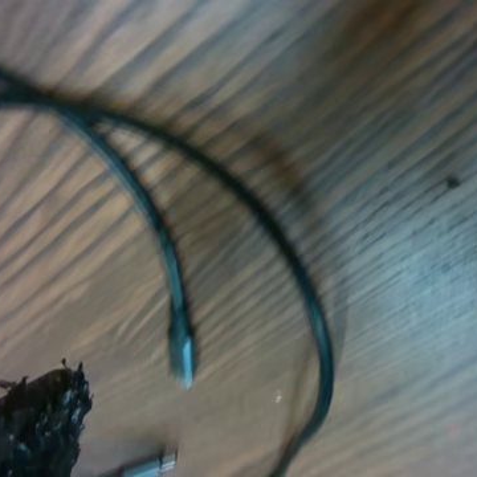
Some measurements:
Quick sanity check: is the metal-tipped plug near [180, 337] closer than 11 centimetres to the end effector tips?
Yes
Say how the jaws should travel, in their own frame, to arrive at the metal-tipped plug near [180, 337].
4.6 centimetres left, then 3.3 centimetres down, then 6.2 centimetres forward
